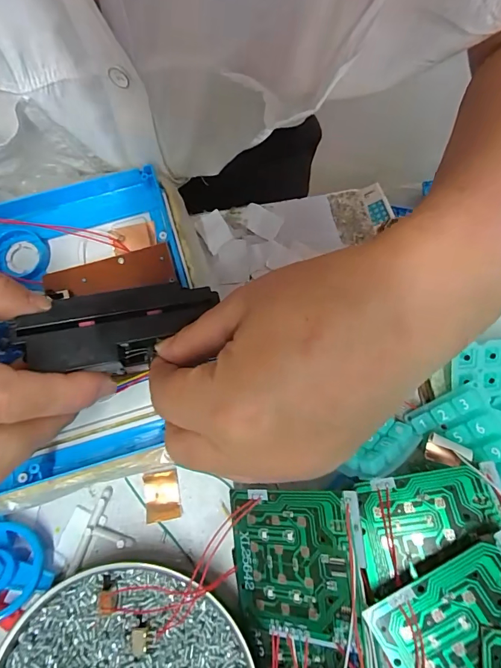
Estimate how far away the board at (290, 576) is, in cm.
20.5
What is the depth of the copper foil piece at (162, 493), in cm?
24.0
